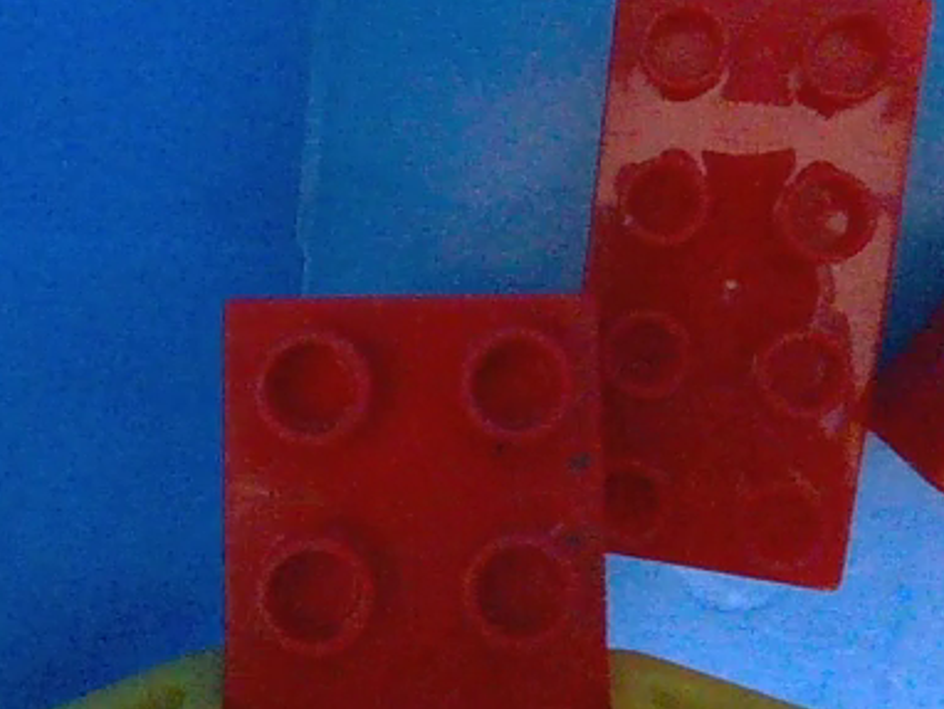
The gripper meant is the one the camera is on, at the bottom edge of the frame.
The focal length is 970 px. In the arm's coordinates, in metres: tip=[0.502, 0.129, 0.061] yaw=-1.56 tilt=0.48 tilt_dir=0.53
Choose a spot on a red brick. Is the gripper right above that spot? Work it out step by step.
Red brick: pixel (418, 594)
Going straight down, the gripper lands at: (420, 702)
Error right in the image ~ 0.004 m
Error up in the image ~ 0.015 m
Image right, in the arm's axes = (cos(yaw), sin(yaw)) = (cos(-1.56), sin(-1.56)) = (0.011, -1.000)
Image up, in the arm's axes = (-sin(yaw), cos(yaw)) = (1.000, 0.011)
Move = error right * image right + error up * image up = 0.004 * (0.011, -1.000) + 0.015 * (1.000, 0.011) = (0.015, -0.004) m
New position = tip + move = (0.502, 0.129) + (0.015, -0.004) = (0.517, 0.125) m
Distance to move = sqrt(0.015**2 + (-0.004)**2) = 0.016 m
Lined up (within 0.02 m)? 0.016 < 0.02, so yes
